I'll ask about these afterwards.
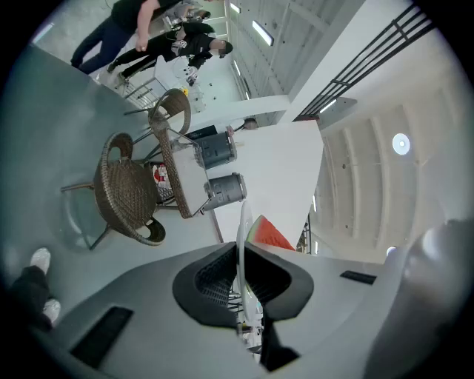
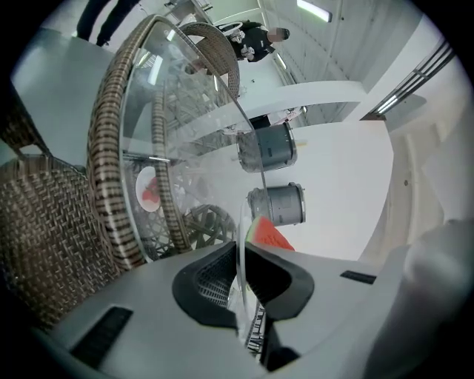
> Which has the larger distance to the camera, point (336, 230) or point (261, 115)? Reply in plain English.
I think point (336, 230).
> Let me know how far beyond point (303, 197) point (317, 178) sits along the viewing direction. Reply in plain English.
It's 0.49 m deeper.
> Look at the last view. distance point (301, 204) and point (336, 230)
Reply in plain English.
Just about 1.35 m.
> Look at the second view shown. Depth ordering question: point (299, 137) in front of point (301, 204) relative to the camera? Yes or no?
No
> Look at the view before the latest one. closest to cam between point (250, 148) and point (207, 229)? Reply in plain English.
point (207, 229)
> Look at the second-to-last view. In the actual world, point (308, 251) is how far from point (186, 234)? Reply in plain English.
That's roughly 6.58 m.
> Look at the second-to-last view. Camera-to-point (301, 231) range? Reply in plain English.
I'd say 2.93 m.
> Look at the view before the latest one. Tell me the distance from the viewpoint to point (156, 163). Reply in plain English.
Looks like 0.83 m.
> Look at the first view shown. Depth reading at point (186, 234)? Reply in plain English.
1.45 m.
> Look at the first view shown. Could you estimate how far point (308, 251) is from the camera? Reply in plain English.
It's 5.11 m away.
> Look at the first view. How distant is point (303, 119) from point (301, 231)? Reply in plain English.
Around 3.25 m.
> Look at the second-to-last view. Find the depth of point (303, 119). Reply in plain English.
I'd say 2.51 m.
